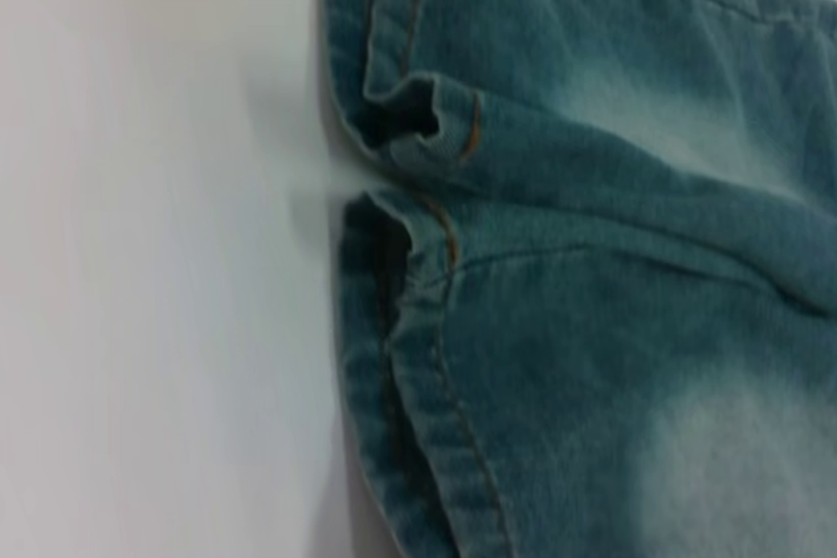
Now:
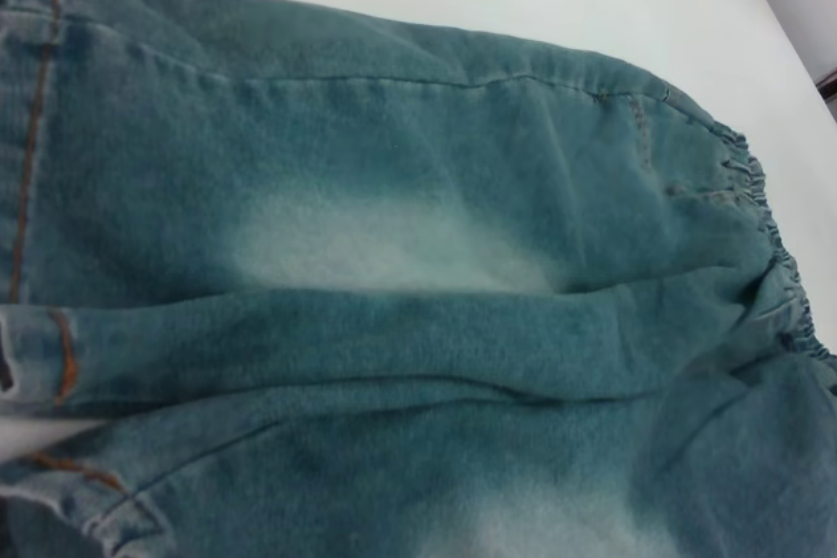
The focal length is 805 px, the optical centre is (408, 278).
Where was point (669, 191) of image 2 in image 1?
out of view
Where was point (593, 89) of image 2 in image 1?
out of view
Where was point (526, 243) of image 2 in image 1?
[795, 175]
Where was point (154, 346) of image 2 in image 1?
[526, 142]
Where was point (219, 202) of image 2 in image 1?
[553, 60]
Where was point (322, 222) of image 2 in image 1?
[627, 103]
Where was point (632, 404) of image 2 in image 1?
out of view
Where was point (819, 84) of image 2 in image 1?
out of view
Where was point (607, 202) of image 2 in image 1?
out of view
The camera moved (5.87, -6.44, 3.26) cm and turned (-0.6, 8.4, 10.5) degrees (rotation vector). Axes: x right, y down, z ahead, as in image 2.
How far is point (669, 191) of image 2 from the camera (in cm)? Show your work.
Same point in image 1: out of view, so can't triangulate
Estimated depth: about 46.1 cm
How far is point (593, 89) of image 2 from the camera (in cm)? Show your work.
Same point in image 1: out of view, so can't triangulate
Estimated depth: about 45.0 cm
